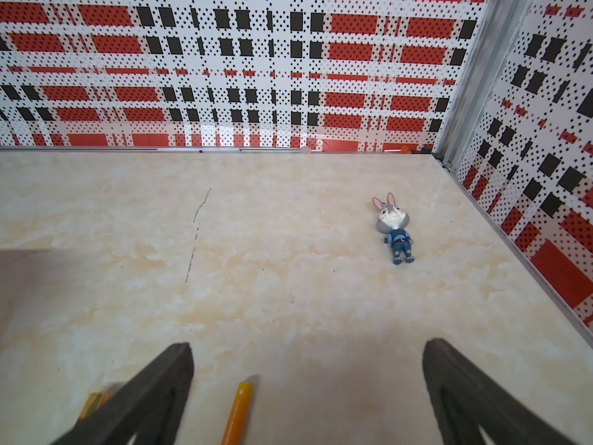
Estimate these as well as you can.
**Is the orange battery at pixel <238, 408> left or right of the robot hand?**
Left

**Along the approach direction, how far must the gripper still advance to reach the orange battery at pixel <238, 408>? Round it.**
3 cm

